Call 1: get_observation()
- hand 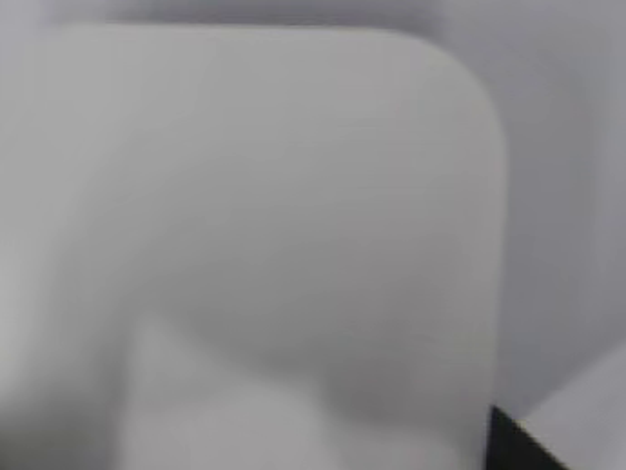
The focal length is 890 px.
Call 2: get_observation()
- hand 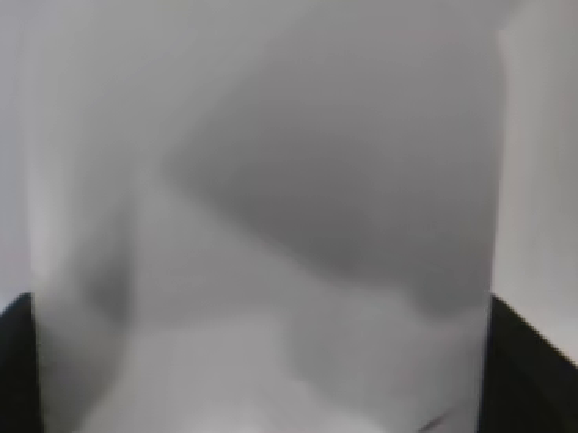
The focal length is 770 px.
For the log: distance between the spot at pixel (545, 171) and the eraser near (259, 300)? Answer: ~3.6 inches
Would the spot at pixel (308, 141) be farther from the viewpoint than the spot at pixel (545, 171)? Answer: No
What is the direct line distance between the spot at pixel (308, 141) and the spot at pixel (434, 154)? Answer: ~0.7 inches
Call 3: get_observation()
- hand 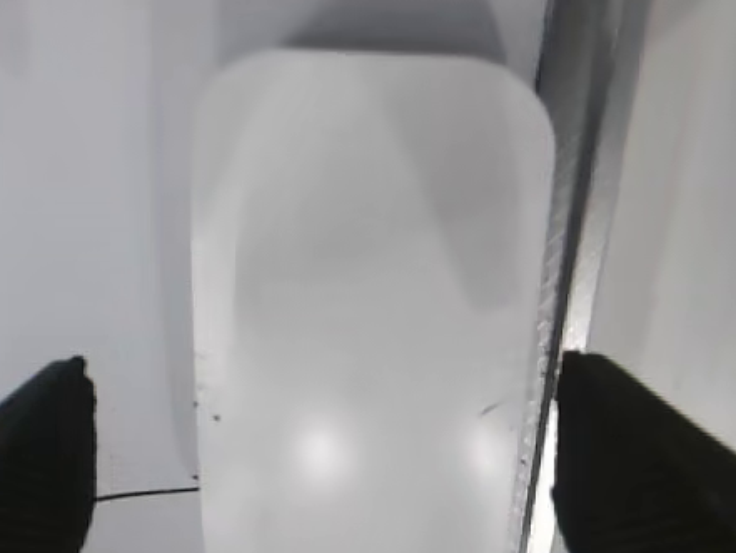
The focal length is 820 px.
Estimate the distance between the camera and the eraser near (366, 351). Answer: ~6.4 inches
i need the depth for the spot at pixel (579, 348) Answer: ~7.2 inches
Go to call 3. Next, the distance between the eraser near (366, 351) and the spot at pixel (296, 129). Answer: ~1.8 inches
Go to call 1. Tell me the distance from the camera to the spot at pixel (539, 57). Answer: ~4.7 inches
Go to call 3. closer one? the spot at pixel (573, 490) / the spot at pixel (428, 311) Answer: The spot at pixel (573, 490)
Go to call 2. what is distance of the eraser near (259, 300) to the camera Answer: ~4.1 inches
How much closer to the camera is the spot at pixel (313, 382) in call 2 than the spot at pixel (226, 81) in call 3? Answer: 1.4 inches
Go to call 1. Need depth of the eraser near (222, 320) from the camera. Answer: ~4.0 inches
